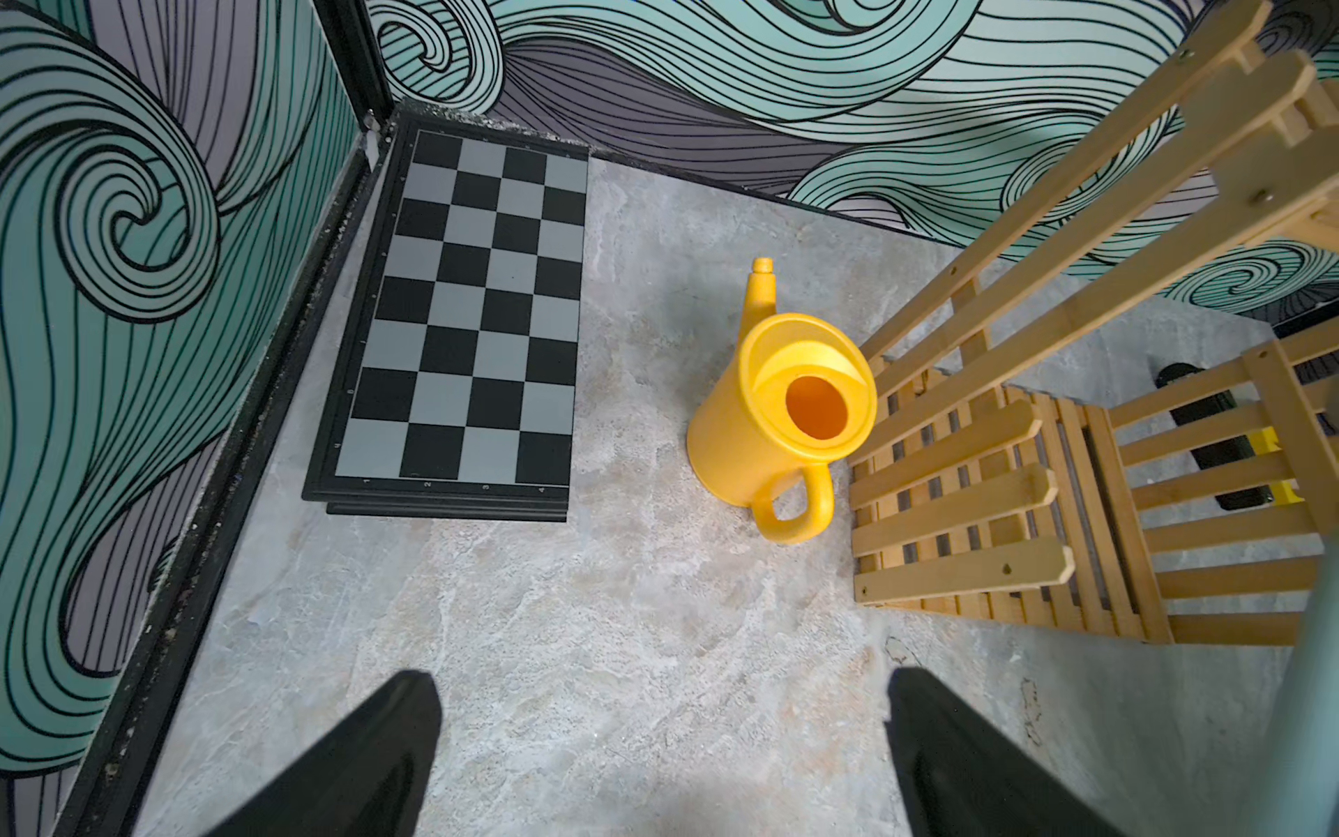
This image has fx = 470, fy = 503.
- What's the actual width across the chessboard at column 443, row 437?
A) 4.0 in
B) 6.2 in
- B)
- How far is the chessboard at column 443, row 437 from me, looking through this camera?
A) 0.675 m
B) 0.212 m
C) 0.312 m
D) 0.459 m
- C)
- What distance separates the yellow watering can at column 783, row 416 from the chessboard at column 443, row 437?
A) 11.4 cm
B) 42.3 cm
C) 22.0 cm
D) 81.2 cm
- C)
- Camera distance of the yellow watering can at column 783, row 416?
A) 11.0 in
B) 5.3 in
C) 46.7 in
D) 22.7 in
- A)
